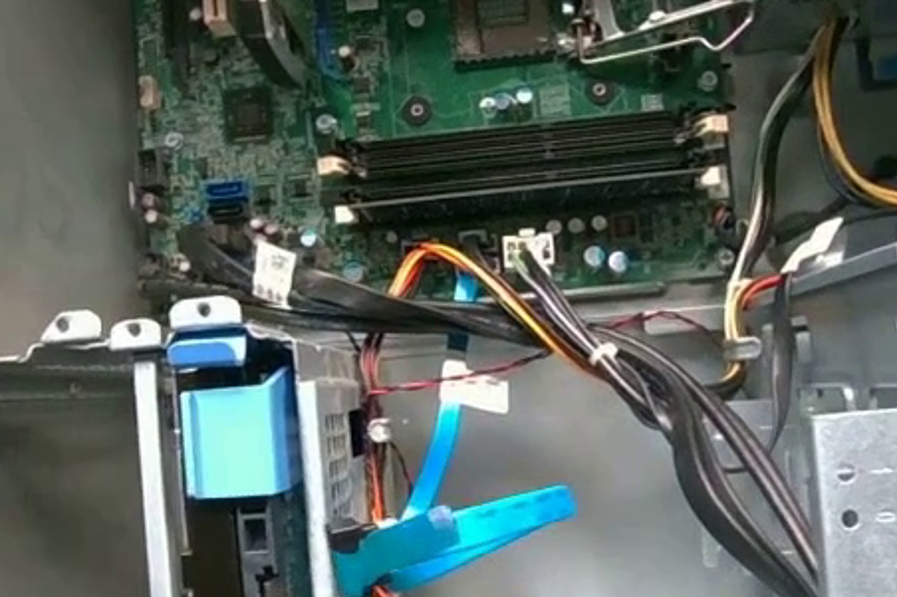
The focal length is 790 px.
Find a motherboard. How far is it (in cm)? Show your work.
Position in the image: (370, 84)
Opposite edges: (139, 89), (727, 89)
Apparent span = 727 - 139 = 588 px
Real span ~ 24.6 cm
Depth = focal length * real span / apparent span = 790 * 24.6 / 588 = 33.1 cm
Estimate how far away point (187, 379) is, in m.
0.19
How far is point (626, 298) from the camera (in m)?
0.33
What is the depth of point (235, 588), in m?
0.19
